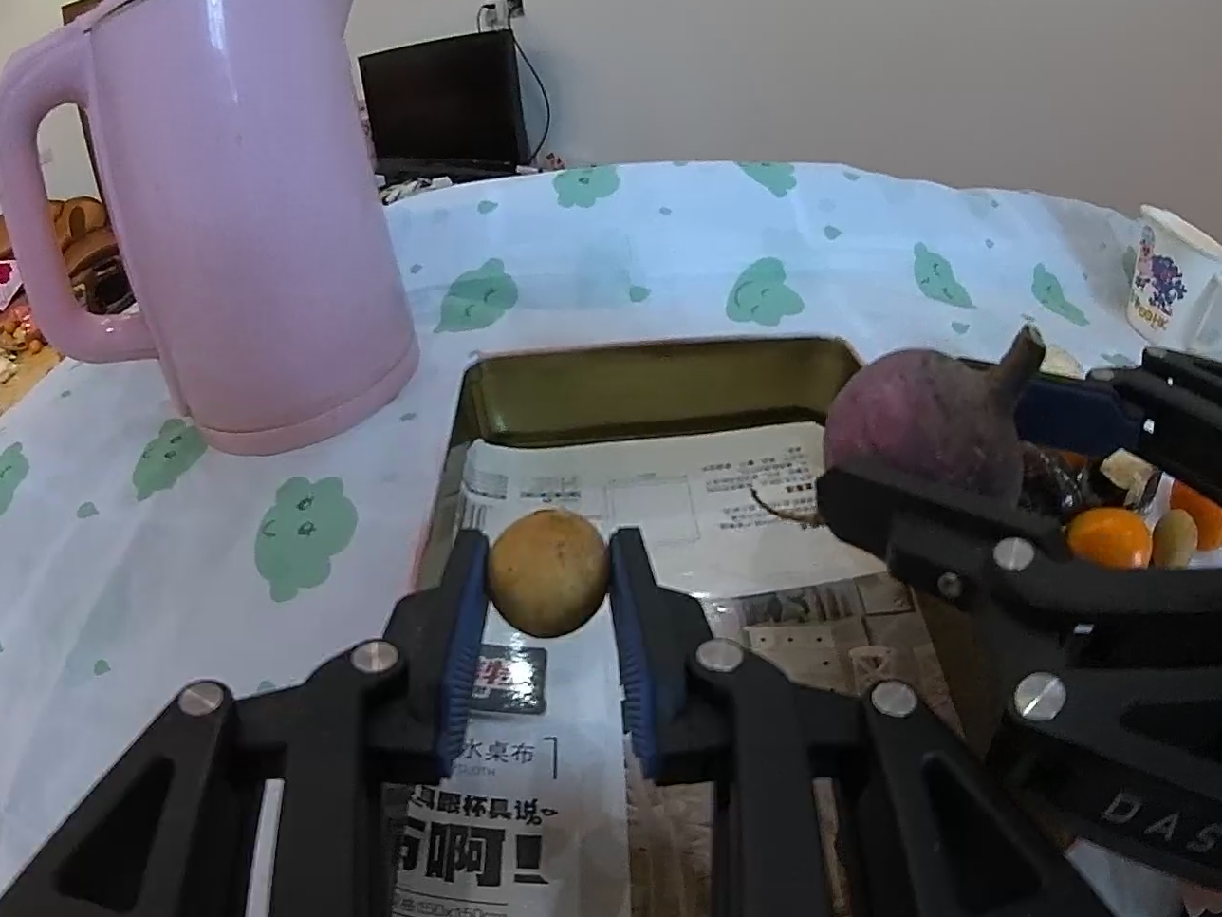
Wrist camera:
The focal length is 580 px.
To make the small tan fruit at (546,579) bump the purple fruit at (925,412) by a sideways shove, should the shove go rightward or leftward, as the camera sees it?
Rightward
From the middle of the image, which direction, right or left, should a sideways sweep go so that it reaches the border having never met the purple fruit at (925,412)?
Left
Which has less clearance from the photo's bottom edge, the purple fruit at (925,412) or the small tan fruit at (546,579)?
The small tan fruit
